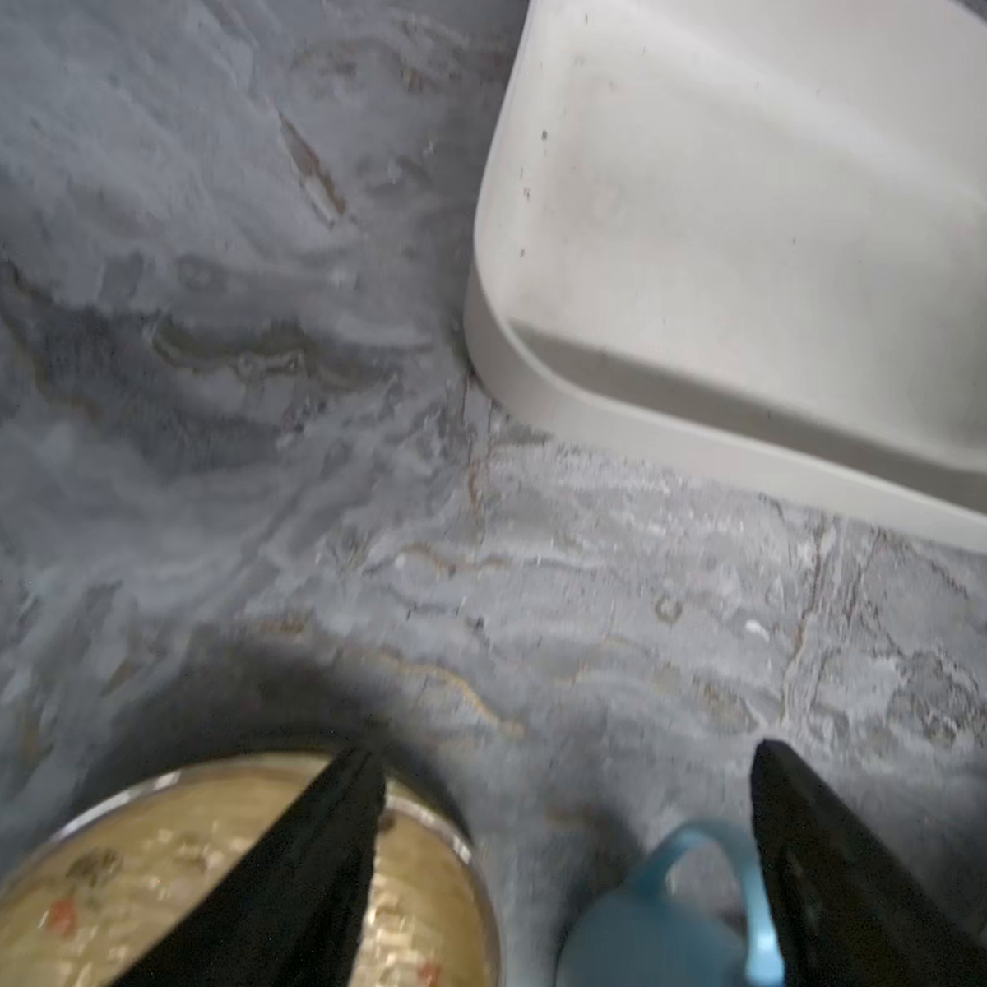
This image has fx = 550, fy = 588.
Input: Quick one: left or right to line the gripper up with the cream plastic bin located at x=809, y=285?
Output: right
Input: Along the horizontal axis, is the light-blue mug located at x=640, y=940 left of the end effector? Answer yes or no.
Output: no
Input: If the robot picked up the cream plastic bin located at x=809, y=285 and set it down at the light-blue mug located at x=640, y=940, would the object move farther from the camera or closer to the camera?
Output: closer
